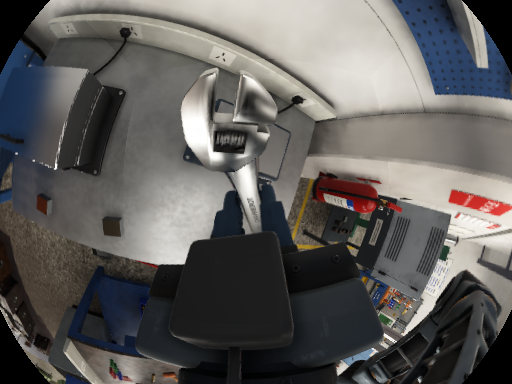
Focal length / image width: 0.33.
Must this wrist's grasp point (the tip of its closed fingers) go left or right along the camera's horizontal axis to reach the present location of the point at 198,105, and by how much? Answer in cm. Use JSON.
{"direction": "left", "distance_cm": 2.5}

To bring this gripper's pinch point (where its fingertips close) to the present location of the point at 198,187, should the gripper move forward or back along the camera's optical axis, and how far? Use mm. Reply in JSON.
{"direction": "forward", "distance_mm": 325}

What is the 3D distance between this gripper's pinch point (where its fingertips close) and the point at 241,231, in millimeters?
34

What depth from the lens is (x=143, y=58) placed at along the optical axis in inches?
12.54

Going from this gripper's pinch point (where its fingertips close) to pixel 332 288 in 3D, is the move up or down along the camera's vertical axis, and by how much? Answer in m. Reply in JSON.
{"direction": "down", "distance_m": 0.028}

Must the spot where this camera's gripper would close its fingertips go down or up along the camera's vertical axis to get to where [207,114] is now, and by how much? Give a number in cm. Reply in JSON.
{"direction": "up", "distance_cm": 4.8}

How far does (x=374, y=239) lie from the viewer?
1.122 meters

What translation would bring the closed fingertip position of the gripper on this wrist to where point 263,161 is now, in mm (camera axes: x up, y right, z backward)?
(90, 25, -296)

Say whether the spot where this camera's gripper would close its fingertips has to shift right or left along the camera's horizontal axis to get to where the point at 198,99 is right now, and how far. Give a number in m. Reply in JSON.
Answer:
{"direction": "left", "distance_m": 0.025}

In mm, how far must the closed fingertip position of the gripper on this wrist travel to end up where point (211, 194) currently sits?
370

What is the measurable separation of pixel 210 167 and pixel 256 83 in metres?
0.062

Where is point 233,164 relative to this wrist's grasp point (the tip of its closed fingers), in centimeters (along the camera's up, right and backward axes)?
(2.6, -1.1, 4.7)

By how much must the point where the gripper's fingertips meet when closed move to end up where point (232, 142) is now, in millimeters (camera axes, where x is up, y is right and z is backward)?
(37, -10, 61)

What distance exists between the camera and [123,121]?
345 mm

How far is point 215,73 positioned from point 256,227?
16.1 cm

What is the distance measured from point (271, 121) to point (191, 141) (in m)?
0.048

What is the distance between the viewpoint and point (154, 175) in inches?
16.48

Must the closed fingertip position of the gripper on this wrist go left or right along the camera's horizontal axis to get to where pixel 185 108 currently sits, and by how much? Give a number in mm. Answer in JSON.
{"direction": "left", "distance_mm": 32}

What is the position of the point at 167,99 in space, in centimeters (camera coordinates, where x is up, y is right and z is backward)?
(26.5, -25.4, -39.0)

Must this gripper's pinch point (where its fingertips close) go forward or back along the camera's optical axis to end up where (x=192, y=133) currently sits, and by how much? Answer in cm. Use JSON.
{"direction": "back", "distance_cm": 7.0}
